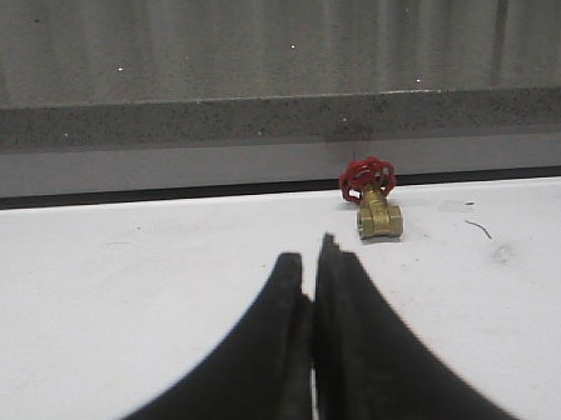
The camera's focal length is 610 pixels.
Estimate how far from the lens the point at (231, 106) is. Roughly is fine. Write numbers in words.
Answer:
Fifty-five centimetres
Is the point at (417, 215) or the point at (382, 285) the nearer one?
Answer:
The point at (382, 285)
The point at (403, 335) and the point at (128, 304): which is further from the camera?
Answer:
The point at (128, 304)
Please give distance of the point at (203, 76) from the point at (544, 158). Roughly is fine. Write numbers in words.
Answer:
Thirty-five centimetres
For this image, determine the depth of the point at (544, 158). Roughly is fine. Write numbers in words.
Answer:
Fifty-nine centimetres
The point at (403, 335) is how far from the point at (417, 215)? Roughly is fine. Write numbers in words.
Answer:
Forty-six centimetres
